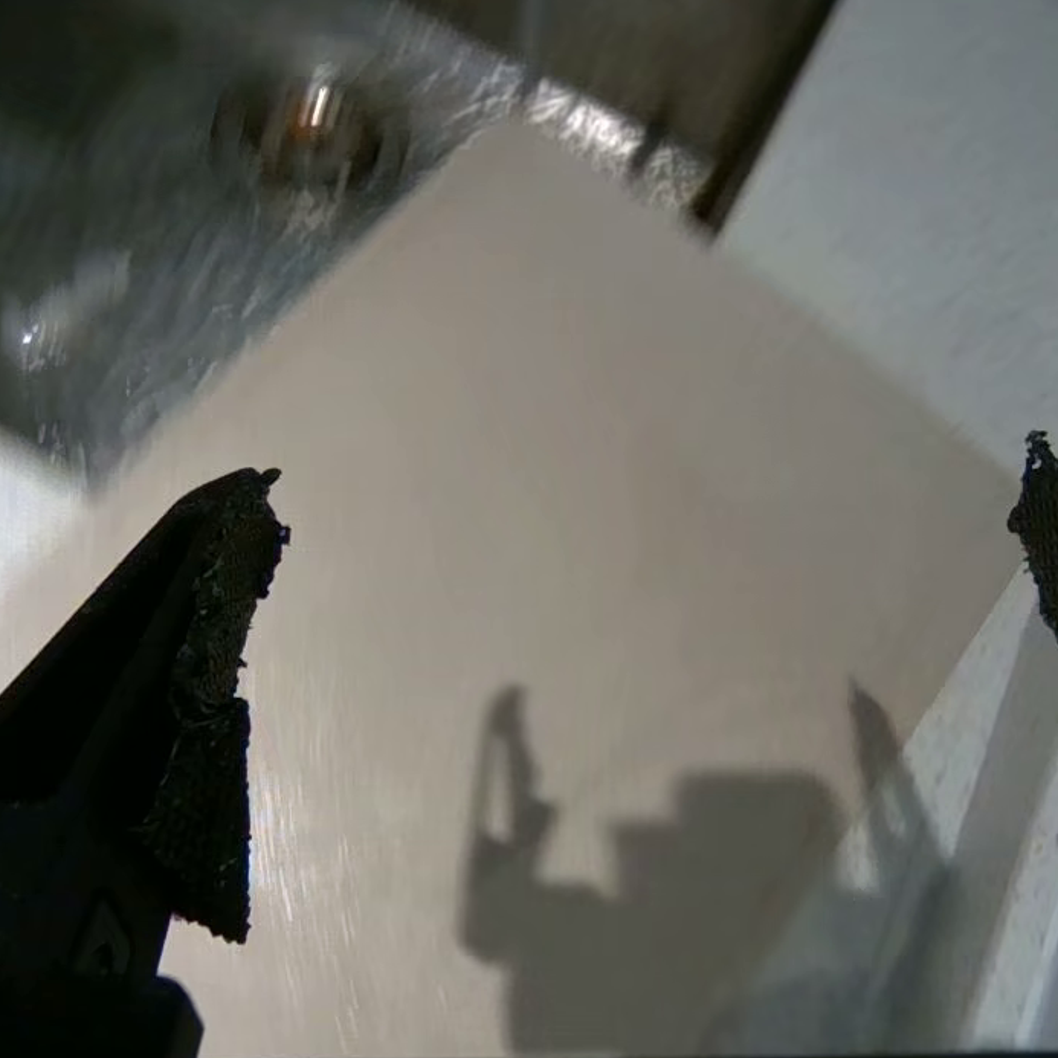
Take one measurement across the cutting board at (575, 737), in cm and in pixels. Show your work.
Real size: about 24.6 cm
Endpoints: (200, 395), (781, 925)
Apparent size = sqrt((781 - 200)^2 + (925 - 395)^2) = 786 px
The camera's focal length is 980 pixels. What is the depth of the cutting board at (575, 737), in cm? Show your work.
Distance = focal length * real size / apparent size = 980 * 24.6 / 786 = 30.7 cm
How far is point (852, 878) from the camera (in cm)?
30.2
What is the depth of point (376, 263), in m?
0.33
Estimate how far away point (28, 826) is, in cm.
6.5
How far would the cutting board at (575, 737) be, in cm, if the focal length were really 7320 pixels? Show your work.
Distance = focal length * real size / apparent size = 7320 * 24.6 / 786 = 229.1 cm
